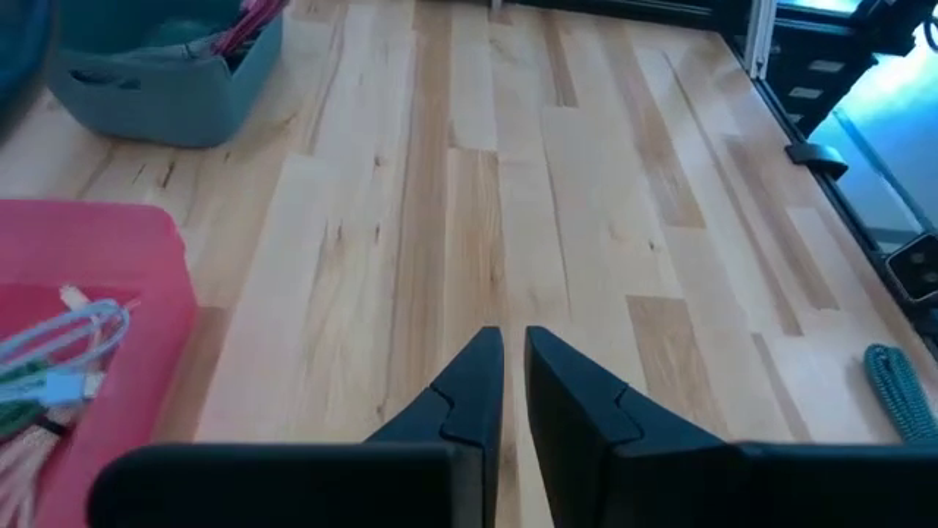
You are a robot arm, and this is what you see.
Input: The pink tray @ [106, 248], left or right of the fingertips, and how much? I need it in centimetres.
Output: left 21.9
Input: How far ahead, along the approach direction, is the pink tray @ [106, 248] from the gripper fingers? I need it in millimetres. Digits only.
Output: 157
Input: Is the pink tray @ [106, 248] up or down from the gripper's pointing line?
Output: down
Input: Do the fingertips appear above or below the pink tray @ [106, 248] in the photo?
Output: below
